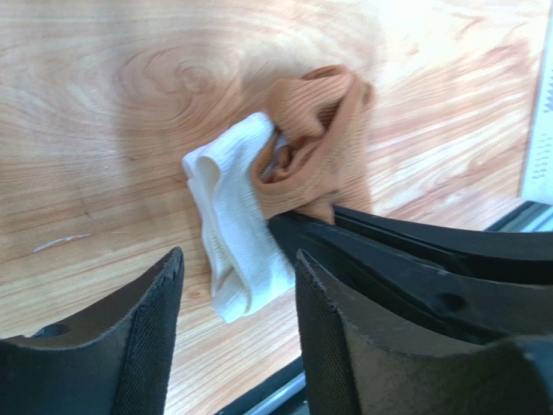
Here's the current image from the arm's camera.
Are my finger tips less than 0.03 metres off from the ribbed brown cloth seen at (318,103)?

no

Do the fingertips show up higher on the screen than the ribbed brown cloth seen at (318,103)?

no

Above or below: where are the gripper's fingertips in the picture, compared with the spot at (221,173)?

below

